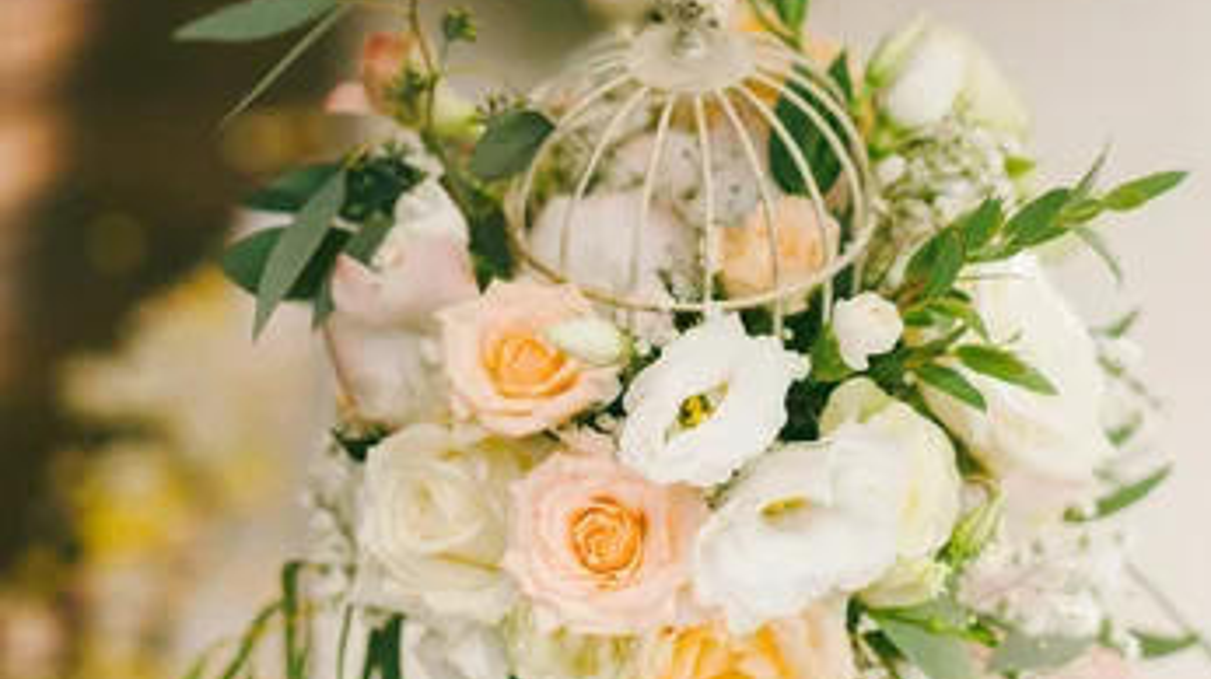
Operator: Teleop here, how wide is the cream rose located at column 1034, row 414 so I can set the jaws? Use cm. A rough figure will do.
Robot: 7
